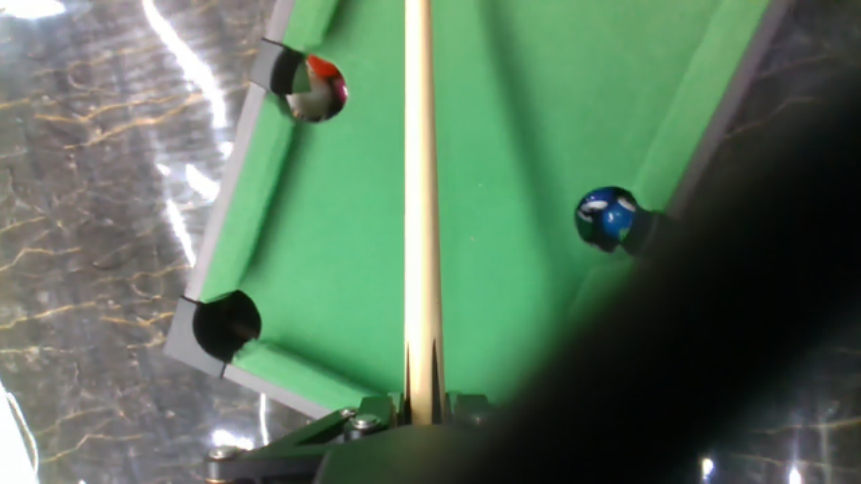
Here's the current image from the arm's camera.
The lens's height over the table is 32.8 centimetres.
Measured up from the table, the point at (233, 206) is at 1.8 centimetres.
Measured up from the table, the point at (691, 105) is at 1.5 centimetres.
